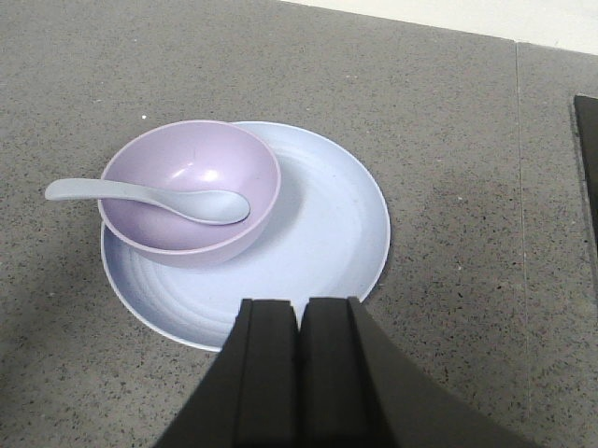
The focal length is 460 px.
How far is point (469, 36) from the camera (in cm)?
59.9
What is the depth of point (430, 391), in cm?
7.5
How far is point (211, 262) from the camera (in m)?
0.323
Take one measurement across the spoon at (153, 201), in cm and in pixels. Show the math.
True span ~ 15.0 cm
Opposite edges: (45, 192), (250, 210)
Span in pixels = sqrt((250 - 45)**2 + (210 - 192)**2) = 206 px
